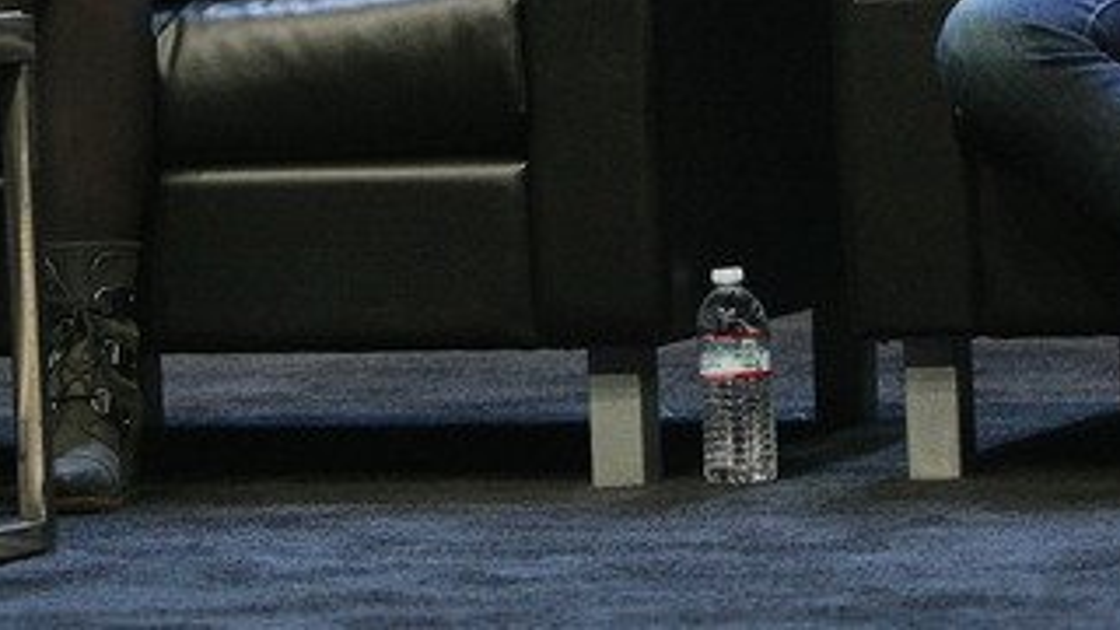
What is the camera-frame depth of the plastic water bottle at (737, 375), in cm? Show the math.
Edge pixels: (730, 265), (741, 487)
Physical size across the line of sight ~ 18.4 cm
Apparent size = sqrt((741 - 730)**2 + (487 - 265)**2) = 222 px
Focal length ~ 7020 px
Distance from the camera = focal length * physical size / apparent size = 7020 * 18.4 / 222 = 581.8 cm
